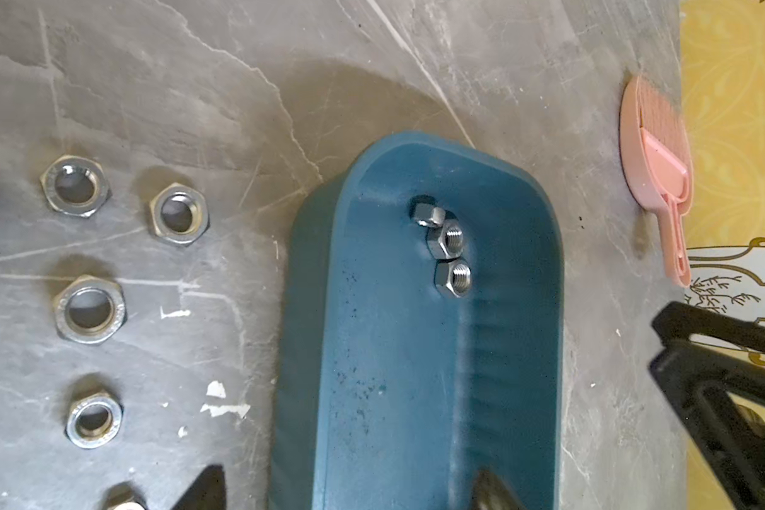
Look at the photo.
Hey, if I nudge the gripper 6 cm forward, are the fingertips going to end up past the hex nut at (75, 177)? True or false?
False

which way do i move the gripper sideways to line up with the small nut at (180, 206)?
left

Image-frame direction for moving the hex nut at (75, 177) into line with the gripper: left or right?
right

